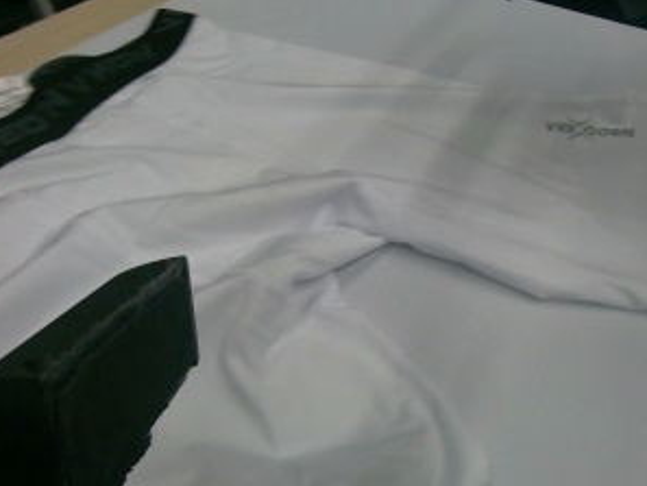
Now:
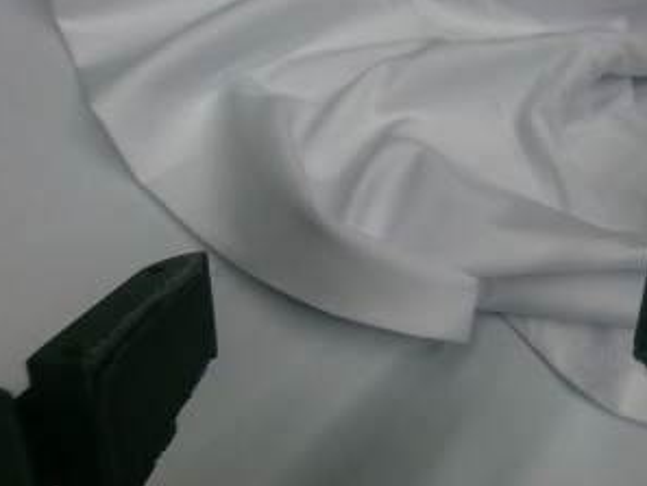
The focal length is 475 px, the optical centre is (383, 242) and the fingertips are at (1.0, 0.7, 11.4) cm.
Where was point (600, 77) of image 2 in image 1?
[295, 285]
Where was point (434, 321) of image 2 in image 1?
out of view
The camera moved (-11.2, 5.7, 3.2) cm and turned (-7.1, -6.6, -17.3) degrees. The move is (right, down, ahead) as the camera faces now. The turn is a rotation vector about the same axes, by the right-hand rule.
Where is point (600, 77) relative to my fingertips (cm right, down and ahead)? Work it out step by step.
Same point in image 1: (295, 285)
Lens distortion: small
Without the rotation = (295, 285) rotated by (7.1, 6.6, 17.3) degrees = (350, 207)
Disparity in x = 350 - 600 = -250 px
Pixels from centre = 350 - 383 = -33 px
Depth = (focal length × move right - pixels from centre × move ahead) / disparity = (475 × (-11.2) - (-33) × 3.2) / (-250) = (-5320 - (-105.6)) / (-250) = -5214.4 / (-250) = 20.9 cm
Right of the camera = (x - centre x) × depth / focal length = (600 - 383) × 20.9 / 475 = 9.5 cm
Down from the camera = (y - centre y) × depth / focal length = (77 - 242) × 20.9 / 475 = -7.3 cm
From the fingertips = (right, down, depth) - fingertips = (9.5, -7.3, 20.9) - (1.0, 0.7, 11.4) = (8.5, -8.0, 9.5) cm
Between the fingers? no
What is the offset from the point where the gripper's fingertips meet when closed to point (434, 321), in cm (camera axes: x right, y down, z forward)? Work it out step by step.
Same point in image 1: out of view, so can't triangulate
Depth ≈ 14.3 cm
Right of the camera = (x - centre x) × depth / focal length = (434 - 383) × 14.3 / 475 = 1.5 cm
Down from the camera = (y - centre y) × depth / focal length = (321 - 242) × 14.3 / 475 = 2.4 cm
From the fingertips = (right, down, depth) - fingertips = (1.5, 2.4, 14.3) - (1.0, 0.7, 11.4) = (0.5, 1.7, 2.9) cm
Between the fingers? no
